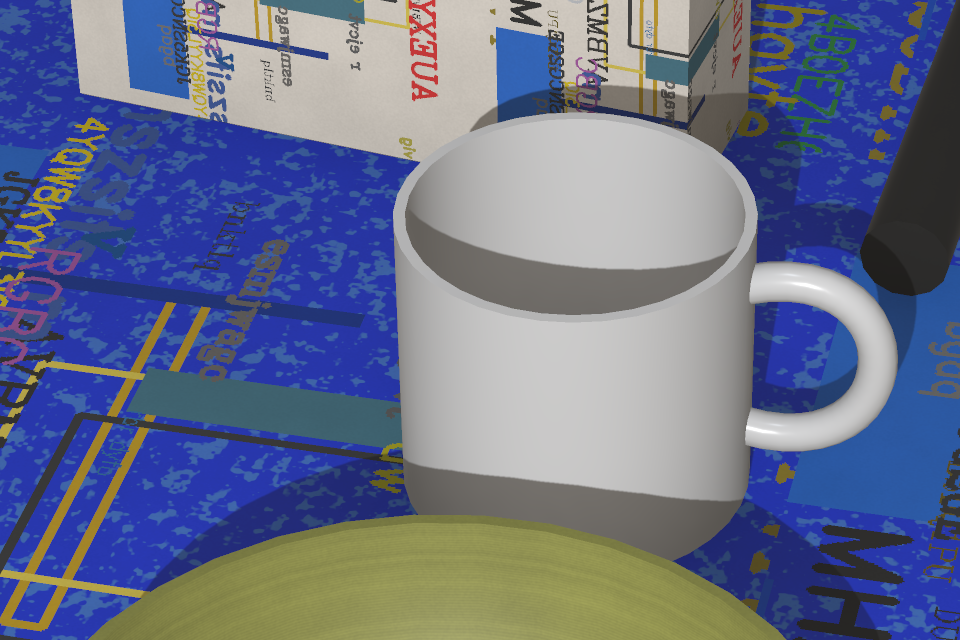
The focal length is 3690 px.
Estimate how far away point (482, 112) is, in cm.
105.8
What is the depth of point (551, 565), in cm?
85.2
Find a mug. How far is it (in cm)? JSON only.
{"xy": [607, 385], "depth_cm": 89.1}
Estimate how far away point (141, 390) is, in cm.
99.3
